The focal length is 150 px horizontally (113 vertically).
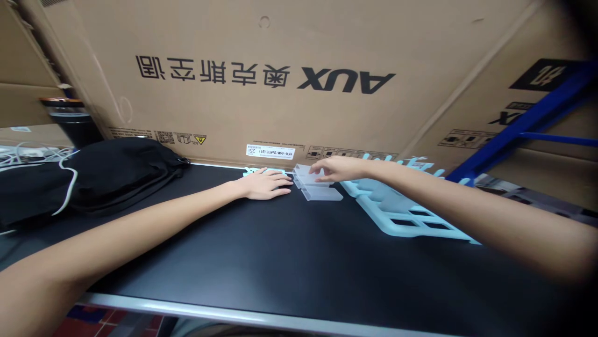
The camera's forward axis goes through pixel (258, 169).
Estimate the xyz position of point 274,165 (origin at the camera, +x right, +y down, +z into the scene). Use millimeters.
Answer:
(55, -18, 500)

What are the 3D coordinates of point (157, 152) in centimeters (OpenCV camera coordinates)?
(-27.7, -6.2, 40.8)

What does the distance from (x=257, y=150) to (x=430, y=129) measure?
44.6 cm

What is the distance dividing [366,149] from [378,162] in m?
0.200

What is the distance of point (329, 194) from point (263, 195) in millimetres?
164

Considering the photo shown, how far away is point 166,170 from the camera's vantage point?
404mm

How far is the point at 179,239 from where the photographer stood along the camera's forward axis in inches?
9.23

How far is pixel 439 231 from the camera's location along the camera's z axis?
0.870 feet

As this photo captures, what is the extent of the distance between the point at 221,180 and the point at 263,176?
165mm

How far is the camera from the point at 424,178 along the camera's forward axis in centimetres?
20.8

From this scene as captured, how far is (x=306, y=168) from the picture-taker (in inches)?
16.76

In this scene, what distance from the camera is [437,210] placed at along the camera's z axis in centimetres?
19.7

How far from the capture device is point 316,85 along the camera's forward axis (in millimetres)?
334

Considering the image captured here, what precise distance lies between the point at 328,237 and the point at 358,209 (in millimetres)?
138

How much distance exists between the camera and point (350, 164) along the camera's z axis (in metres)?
0.289

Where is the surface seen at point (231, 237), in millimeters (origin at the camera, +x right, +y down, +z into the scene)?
(-45, 151, 249)

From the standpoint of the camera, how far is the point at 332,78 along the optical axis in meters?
0.326
